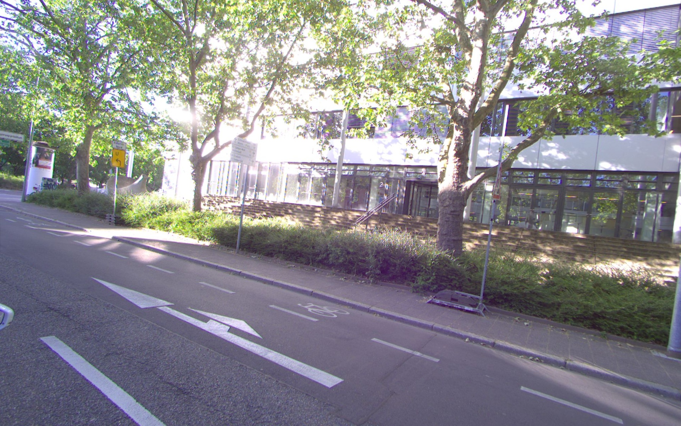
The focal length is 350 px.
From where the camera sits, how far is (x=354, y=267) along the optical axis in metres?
9.26

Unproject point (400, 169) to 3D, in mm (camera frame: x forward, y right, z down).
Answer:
(23311, 3924, -3400)

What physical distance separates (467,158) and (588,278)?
3.76 m

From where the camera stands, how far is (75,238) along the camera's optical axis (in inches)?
429

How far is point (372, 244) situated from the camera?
9.27 metres

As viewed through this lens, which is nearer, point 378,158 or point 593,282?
point 593,282

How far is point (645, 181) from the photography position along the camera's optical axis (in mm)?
16313

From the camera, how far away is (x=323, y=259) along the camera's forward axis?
32.4ft

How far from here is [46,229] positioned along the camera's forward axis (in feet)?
39.9

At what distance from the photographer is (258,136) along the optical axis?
97.4 feet

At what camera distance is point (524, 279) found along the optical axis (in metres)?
7.58

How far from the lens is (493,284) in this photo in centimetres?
761

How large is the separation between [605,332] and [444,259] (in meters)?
3.25

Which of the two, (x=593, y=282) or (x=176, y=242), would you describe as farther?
(x=176, y=242)

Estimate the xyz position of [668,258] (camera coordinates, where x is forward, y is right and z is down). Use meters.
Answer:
(11.83, 11.03, 1.19)

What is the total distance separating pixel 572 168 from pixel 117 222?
21.6m

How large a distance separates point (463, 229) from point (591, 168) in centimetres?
1285

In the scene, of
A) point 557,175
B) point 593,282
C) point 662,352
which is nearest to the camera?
point 662,352

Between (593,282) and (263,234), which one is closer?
(593,282)

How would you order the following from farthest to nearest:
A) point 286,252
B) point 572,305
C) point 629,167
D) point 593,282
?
point 629,167 > point 286,252 > point 593,282 > point 572,305

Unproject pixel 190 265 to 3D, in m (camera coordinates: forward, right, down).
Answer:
(9.13, -3.95, 1.08)

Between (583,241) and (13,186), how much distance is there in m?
54.1

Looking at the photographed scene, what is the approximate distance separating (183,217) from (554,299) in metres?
12.3
